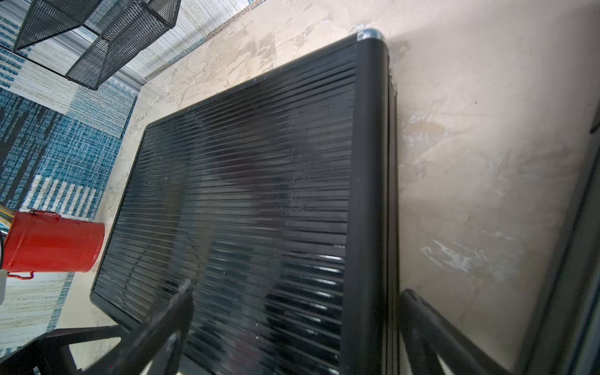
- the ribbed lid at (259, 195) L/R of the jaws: left
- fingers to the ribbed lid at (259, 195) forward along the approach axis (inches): 2.6
